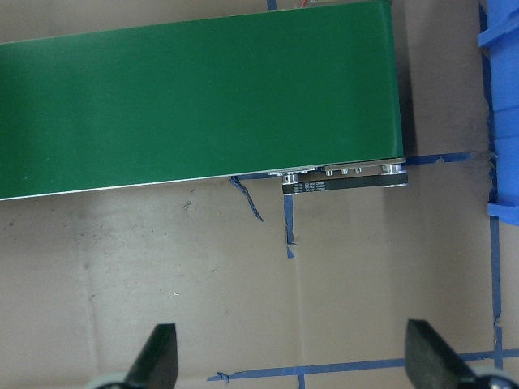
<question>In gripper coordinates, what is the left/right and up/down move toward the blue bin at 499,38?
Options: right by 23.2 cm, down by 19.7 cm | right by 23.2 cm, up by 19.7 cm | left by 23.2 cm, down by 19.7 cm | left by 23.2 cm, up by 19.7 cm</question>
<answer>right by 23.2 cm, up by 19.7 cm</answer>
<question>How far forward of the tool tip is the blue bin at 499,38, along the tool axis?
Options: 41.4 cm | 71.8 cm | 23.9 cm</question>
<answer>23.9 cm</answer>
